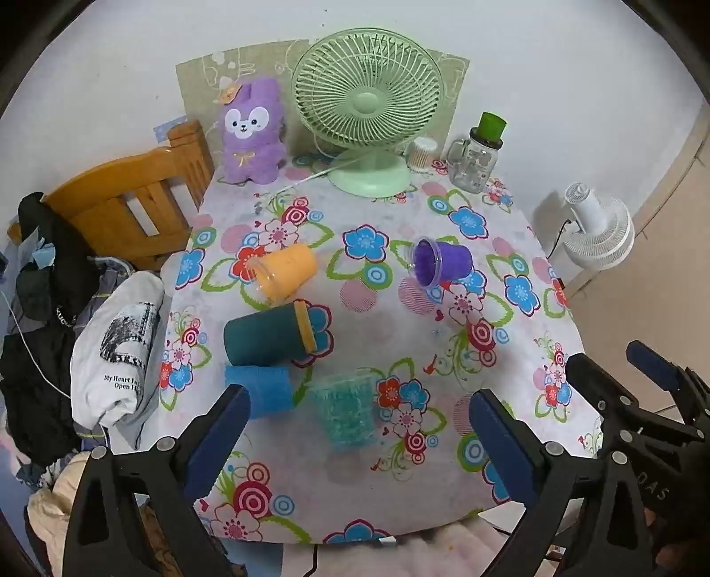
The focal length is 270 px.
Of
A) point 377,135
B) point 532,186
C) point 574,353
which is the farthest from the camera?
point 532,186

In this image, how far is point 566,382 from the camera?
351 mm

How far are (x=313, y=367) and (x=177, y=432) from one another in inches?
8.44

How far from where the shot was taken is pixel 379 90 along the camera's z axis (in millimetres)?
270

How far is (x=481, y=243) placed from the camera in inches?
18.45

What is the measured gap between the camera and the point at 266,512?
0.249m

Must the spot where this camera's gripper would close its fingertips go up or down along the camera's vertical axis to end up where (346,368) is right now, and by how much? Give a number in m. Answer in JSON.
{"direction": "down", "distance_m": 0.041}

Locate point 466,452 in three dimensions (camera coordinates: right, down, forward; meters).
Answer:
(0.143, 0.188, 0.301)

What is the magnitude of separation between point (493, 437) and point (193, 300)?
0.424m

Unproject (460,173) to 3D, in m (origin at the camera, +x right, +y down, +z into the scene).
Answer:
(0.224, -0.295, 0.510)

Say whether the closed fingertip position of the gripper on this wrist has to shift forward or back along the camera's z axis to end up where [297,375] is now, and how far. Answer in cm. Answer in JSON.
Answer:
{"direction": "forward", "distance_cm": 20.5}

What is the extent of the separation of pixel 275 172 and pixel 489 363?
20.83 inches

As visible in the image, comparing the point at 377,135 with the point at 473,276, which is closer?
the point at 377,135

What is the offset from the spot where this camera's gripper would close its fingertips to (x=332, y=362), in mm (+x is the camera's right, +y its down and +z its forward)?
(-33, 34, 217)

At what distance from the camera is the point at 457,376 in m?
0.349

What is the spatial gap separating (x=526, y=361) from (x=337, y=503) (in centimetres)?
34.0

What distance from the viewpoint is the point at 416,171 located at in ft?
1.825

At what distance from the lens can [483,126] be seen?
0.406 m

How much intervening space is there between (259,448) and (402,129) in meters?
0.474

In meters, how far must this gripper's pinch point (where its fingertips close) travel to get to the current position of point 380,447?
0.219

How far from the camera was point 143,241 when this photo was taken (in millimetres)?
635

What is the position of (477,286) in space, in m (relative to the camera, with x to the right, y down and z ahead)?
(0.199, -0.038, 0.421)

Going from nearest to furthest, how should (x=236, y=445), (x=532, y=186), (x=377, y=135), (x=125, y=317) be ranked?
1. (x=236, y=445)
2. (x=377, y=135)
3. (x=125, y=317)
4. (x=532, y=186)

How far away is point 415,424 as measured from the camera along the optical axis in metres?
0.317

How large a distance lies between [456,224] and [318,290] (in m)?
0.297

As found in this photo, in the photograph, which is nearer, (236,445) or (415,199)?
(236,445)
